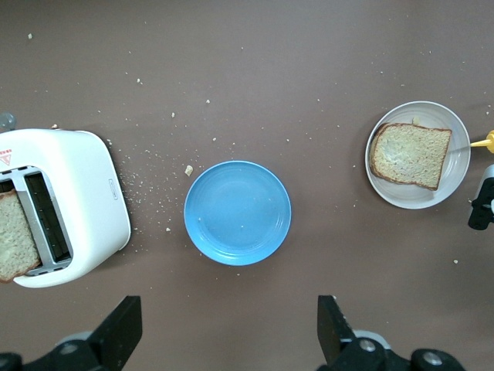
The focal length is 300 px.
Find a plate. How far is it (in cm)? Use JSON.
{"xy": [433, 115], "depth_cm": 54.8}
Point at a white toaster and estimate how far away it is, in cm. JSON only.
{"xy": [60, 173], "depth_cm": 40.1}
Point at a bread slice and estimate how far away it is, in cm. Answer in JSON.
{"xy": [407, 151], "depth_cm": 55.4}
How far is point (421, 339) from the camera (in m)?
0.617
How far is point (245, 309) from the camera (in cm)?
60.2
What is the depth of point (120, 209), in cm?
53.4
